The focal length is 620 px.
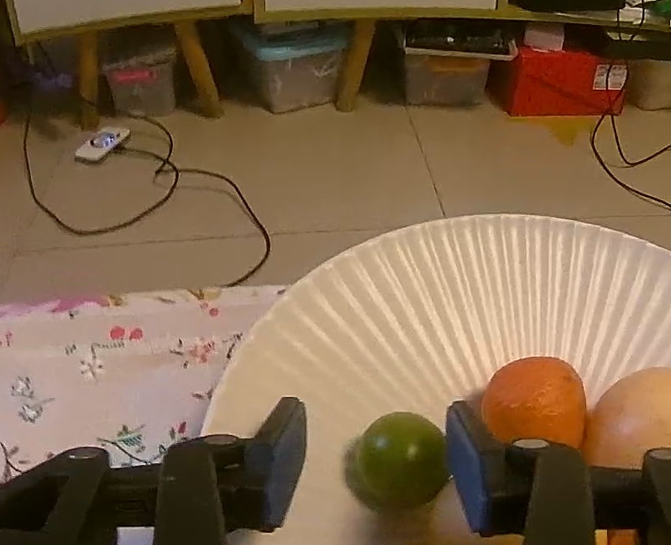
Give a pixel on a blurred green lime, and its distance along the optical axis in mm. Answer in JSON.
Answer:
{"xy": [401, 459], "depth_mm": 167}

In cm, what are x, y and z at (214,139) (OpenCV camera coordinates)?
(-19.6, -21.3, 96.8)

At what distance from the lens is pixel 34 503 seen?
8.3 cm

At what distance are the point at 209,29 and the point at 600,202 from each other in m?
0.675

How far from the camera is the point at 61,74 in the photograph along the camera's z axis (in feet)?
3.062

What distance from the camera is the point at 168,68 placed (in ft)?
3.147

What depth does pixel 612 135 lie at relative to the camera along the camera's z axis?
980 mm

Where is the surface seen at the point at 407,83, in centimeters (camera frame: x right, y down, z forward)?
(12.0, -32.0, 100.9)

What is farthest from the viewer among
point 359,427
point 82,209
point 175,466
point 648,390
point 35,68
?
point 35,68

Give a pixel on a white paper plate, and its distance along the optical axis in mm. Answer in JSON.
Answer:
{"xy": [478, 268], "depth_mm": 224}

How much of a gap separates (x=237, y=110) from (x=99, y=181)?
0.277 metres

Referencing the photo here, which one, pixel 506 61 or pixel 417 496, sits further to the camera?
pixel 506 61

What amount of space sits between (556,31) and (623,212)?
0.342 metres

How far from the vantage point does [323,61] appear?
971mm

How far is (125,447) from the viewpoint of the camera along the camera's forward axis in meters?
0.206

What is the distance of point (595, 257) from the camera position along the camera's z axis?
225 mm

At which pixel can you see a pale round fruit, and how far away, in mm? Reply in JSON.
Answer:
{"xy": [660, 418], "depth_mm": 159}

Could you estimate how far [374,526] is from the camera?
16.8 centimetres

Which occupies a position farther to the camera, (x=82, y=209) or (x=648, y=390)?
(x=82, y=209)

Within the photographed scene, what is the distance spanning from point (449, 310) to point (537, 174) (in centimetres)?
74.7
